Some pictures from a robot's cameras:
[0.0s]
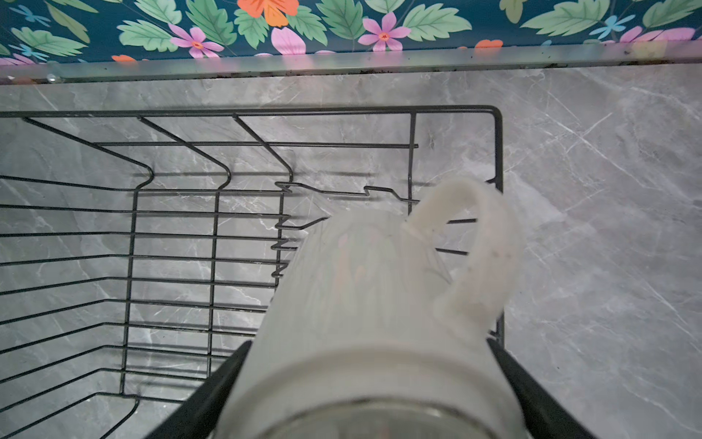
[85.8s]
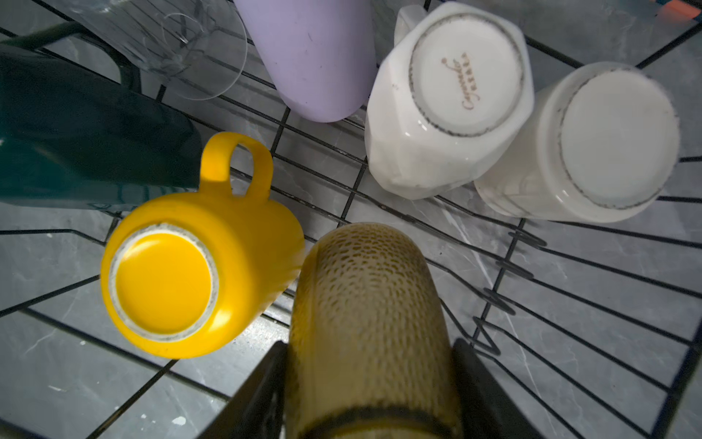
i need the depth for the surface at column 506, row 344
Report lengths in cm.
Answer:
24.1 cm
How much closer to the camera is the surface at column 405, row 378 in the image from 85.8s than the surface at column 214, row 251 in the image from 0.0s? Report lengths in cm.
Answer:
23.7 cm
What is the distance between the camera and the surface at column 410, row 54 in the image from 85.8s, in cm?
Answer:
9.7 cm
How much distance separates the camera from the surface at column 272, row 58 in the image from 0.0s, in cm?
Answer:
31.9 cm
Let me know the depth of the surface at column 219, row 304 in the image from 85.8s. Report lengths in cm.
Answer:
11.5 cm
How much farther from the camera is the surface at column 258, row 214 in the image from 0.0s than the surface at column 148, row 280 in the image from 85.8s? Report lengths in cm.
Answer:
18.9 cm
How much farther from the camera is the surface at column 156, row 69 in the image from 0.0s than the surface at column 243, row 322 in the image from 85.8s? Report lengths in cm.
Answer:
21.0 cm
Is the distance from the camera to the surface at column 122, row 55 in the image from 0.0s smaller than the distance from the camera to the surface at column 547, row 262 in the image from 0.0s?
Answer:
no
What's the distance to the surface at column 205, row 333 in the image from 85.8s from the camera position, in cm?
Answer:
11.6 cm
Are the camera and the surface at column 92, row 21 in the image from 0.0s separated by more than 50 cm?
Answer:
no
